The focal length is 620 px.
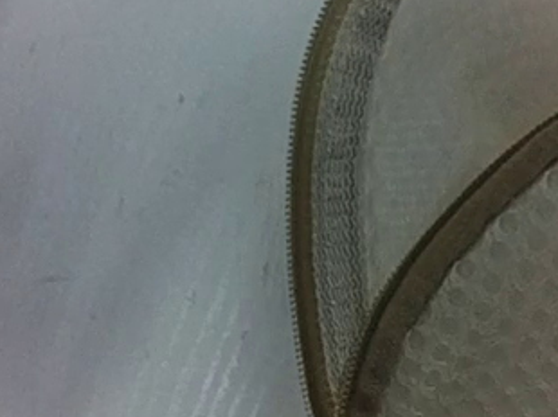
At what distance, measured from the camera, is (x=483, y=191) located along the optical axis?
0.12 m

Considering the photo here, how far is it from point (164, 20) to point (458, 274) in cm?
9.3

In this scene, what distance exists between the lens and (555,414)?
107 mm

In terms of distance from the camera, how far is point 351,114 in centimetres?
13.2

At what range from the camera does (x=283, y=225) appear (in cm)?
13.9

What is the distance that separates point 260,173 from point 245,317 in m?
0.03

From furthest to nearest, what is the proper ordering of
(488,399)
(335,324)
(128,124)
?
(128,124)
(335,324)
(488,399)

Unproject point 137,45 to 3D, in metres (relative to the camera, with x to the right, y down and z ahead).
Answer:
(-0.036, -0.041, 0.152)

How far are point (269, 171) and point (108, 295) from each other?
0.05m

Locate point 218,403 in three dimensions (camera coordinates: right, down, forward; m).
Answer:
(-0.015, 0.047, 0.145)

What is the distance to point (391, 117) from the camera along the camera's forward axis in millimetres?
129

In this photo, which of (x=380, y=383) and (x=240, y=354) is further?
(x=240, y=354)

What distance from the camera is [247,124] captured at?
14.2cm

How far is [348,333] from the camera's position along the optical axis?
0.13m

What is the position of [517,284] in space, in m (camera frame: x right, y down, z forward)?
(0.047, 0.015, 0.115)

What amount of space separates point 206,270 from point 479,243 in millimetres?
63

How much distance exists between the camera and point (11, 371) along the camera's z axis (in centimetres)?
16.5

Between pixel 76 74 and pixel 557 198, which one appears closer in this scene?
pixel 557 198

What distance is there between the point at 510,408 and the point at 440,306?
0.03 meters

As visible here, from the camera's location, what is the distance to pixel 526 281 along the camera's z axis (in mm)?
115

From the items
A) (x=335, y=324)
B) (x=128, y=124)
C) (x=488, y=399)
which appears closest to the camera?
(x=488, y=399)

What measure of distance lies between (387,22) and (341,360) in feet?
0.24

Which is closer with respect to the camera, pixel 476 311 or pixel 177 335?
pixel 476 311
